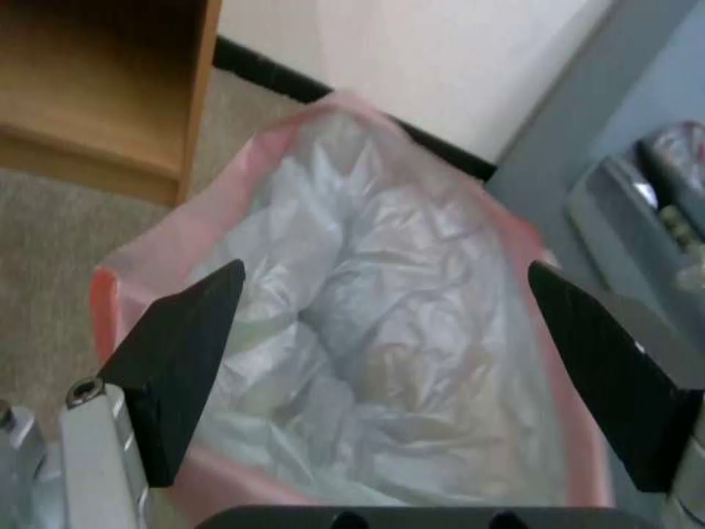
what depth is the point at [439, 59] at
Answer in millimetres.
Around 828 mm.

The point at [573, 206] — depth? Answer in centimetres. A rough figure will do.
Around 83 cm.

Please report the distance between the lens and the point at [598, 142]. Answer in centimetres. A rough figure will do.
Around 82 cm.

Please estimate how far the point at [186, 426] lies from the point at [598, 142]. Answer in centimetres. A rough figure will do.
Around 99 cm.

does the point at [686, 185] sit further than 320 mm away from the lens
Yes.

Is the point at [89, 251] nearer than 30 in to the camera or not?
Yes.

